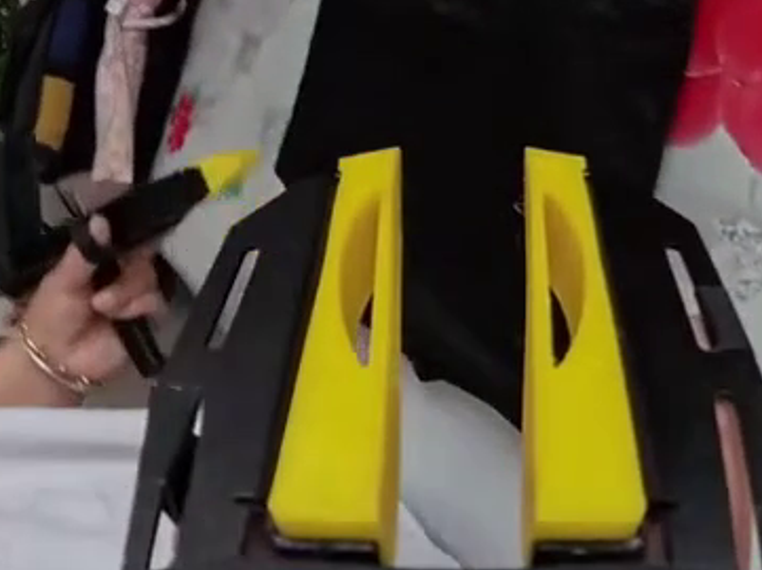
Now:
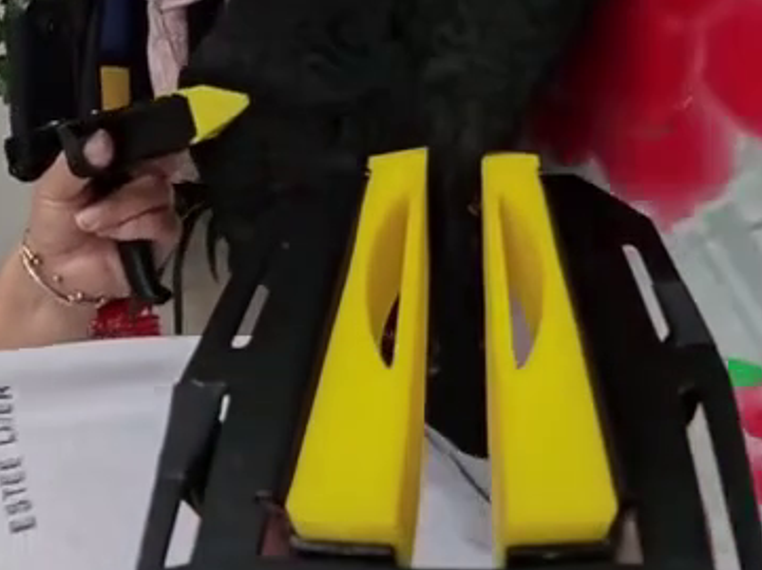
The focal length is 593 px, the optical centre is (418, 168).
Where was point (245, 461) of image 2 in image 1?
on the gripper
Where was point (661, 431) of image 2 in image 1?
on the gripper
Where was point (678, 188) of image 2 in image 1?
out of view
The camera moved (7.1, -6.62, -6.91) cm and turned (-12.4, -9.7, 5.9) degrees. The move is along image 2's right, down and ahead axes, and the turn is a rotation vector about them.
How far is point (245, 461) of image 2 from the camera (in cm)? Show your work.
Same point in image 1: it moves with the camera, so can't triangulate
Depth ≈ 6.5 cm
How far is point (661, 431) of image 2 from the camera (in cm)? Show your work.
Same point in image 1: it moves with the camera, so can't triangulate
Depth ≈ 6.6 cm
